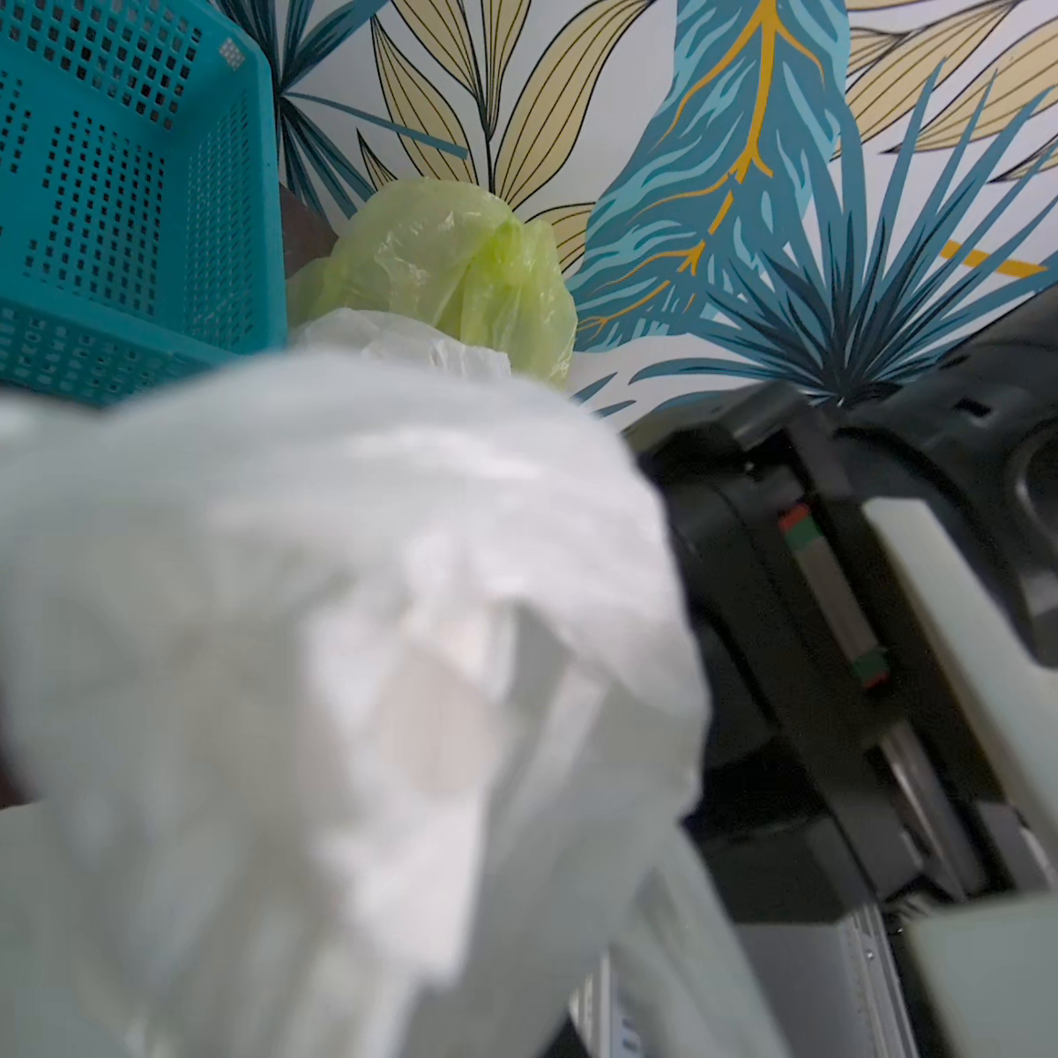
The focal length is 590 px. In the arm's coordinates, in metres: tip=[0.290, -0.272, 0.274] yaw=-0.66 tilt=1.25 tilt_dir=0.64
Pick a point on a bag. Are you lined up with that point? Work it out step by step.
Bag: pixel (440, 258)
Where the gripper would land if lowered vertically: (78, 973)
Offset right in the image ~ 0.068 m
Offset up in the image ~ 0.425 m
Image right, in the arm's axes = (cos(yaw), sin(yaw)) = (cos(-0.66), sin(-0.66)) = (0.790, -0.613)
Image up, in the arm's axes = (-sin(yaw), cos(yaw)) = (0.613, 0.790)
Move = offset right * image right + offset up * image up = 0.068 * (0.790, -0.613) + 0.425 * (0.613, 0.790) = (0.314, 0.294) m
New position = tip + move = (0.290, -0.272) + (0.314, 0.294) = (0.604, 0.022) m
Length of the move = sqrt(0.314**2 + 0.294**2) = 0.430 m
Lined up (within 0.02 m)? 0.430 >= 0.02, so no
